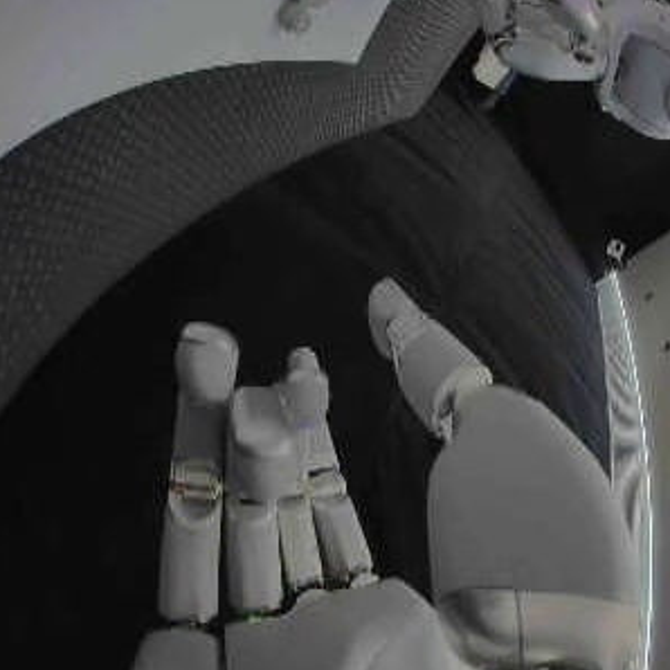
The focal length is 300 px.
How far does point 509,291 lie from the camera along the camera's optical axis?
1230mm

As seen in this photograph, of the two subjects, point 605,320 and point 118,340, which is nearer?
point 118,340

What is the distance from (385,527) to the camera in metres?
0.635

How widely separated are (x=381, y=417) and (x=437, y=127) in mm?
1331

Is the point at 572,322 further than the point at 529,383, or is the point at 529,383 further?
the point at 572,322

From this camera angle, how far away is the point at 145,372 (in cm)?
50.2

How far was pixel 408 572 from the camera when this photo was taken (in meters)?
0.608

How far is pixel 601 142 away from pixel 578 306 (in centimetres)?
111.8

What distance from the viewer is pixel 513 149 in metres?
1.989

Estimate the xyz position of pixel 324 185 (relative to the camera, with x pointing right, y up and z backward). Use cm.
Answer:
(-3.8, 37.4, -92.7)

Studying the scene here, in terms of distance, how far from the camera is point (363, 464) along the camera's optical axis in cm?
67.3

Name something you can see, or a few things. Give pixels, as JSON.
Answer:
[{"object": "board", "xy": [140, 7]}]

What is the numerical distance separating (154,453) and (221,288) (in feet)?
1.054

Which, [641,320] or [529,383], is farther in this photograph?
[641,320]

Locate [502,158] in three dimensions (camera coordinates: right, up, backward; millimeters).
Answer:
(1080, 1011, -1773)

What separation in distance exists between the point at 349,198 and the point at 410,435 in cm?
61.0

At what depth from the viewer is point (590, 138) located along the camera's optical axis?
5.481ft

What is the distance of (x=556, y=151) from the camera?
74.02 inches
